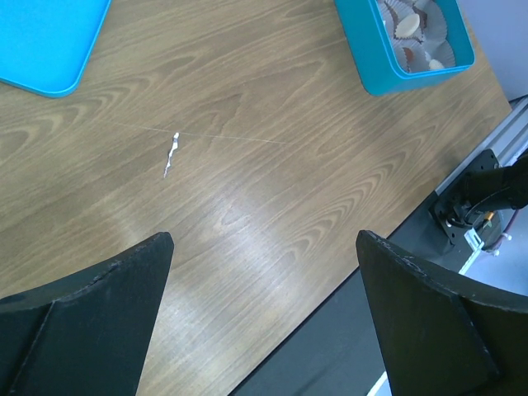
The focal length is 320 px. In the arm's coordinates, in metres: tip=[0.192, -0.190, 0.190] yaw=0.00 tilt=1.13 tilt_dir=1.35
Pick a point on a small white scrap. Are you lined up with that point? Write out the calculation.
Small white scrap: pixel (176, 135)
Going straight down, the gripper lands at: (185, 252)
Gap right in the image ≈ -0.015 m
Gap up in the image ≈ 0.116 m
Image right, in the arm's axes = (cos(yaw), sin(yaw)) = (cos(0.00), sin(0.00)) = (1.000, 0.000)
Image up, in the arm's axes = (-sin(yaw), cos(yaw)) = (0.000, 1.000)
Move = gap right × image right + gap up × image up = -0.015 × (1.000, 0.000) + 0.116 × (0.000, 1.000) = (-0.015, 0.116) m
New position = tip + move = (0.192, -0.190) + (-0.015, 0.116) = (0.177, -0.074) m
Length of the move = √((-0.015)² + 0.116²) = 0.117 m
Lined up (within 0.02 m)? 0.117 ≥ 0.02, so no
